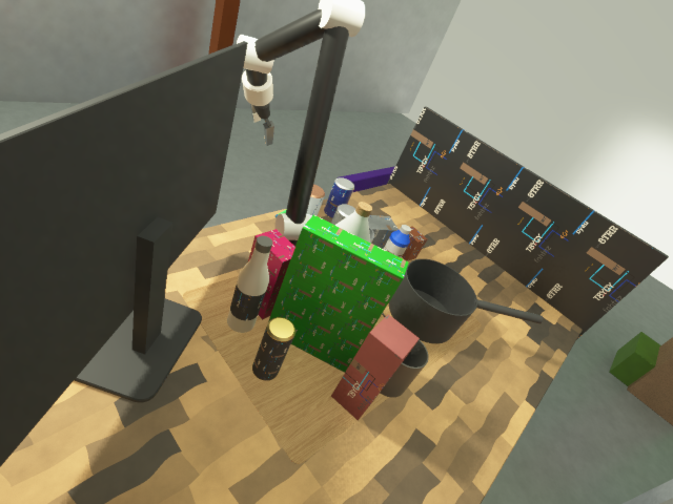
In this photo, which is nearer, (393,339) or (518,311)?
(393,339)

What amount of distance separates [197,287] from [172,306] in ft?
0.273

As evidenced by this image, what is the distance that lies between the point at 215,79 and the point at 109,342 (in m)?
0.495

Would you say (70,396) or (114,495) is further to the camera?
(70,396)

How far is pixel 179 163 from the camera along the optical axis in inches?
24.06

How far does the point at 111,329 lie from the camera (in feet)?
1.976

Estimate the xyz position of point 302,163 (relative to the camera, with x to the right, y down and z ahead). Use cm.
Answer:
(-7.1, -18.5, 82.9)

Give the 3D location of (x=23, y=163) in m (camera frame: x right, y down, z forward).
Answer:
(-0.248, -0.070, 0.314)

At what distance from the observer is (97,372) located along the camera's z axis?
66.8 cm

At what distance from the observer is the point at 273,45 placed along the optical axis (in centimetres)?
78.0

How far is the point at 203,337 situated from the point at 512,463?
5.820 feet

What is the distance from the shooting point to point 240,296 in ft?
2.552

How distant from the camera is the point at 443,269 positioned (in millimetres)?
1100

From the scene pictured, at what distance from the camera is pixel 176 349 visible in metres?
0.749

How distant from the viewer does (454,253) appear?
1395mm

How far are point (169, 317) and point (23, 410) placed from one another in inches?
13.78

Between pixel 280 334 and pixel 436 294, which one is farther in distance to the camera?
pixel 436 294
